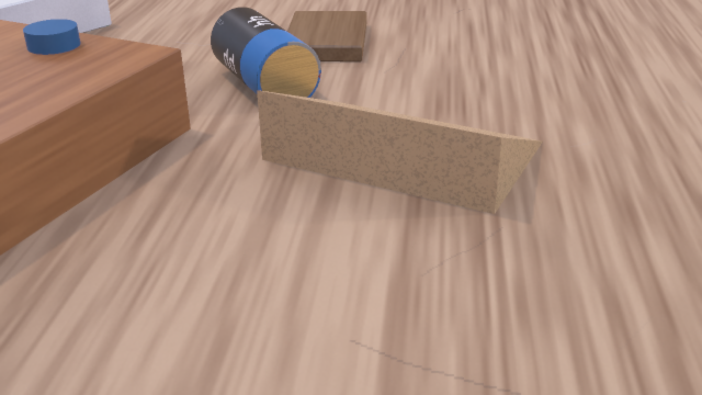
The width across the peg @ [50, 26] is 0.7 inches.
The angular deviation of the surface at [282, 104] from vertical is 0 deg.
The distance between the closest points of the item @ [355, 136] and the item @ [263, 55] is 0.3 inches.
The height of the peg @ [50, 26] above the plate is 0.3 inches.
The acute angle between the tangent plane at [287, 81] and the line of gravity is 0 deg.
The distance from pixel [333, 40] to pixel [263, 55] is 2.6 inches.
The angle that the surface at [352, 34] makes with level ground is 0 deg.
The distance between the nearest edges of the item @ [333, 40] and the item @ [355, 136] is 1.7 inches.
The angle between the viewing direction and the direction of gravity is 60 deg.
